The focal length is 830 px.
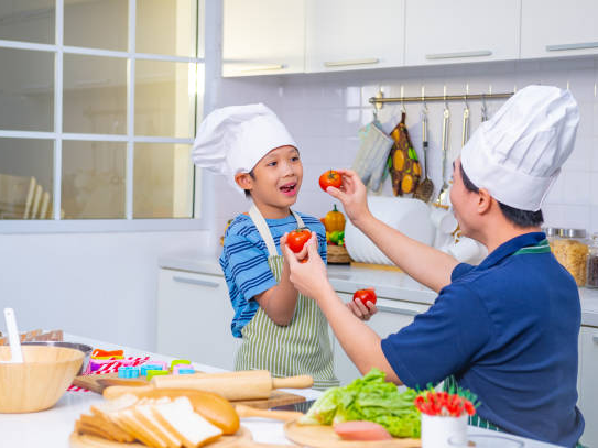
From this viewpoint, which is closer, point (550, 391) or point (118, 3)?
point (550, 391)

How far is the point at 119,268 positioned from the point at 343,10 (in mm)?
1522

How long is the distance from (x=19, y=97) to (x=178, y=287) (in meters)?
1.07

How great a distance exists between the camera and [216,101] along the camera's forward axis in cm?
397

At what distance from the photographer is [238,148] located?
6.98ft

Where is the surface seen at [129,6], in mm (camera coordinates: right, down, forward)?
(-769, -988, 3750)

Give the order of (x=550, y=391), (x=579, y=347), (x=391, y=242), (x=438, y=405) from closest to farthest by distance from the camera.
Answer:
(x=438, y=405) < (x=550, y=391) < (x=391, y=242) < (x=579, y=347)

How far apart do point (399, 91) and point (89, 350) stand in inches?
95.1

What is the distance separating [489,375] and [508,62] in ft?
6.71

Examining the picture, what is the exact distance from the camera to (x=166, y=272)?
3.81 m

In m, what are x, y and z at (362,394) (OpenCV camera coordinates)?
(0.09, 0.25, 1.21)

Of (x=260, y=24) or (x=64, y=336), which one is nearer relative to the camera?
(x=64, y=336)

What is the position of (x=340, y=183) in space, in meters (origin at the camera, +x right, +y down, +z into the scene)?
(0.11, -0.10, 2.09)

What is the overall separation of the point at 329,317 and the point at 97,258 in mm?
2373

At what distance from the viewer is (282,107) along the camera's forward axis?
13.7 ft

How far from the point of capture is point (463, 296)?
4.50 feet

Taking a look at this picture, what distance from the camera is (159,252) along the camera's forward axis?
3.89 m

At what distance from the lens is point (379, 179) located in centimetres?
366

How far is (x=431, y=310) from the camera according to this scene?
1415 mm

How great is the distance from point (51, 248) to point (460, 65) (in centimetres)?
190

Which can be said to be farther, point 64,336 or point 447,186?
point 447,186

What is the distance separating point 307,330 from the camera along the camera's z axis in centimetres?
204

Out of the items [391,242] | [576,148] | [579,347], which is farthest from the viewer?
[576,148]
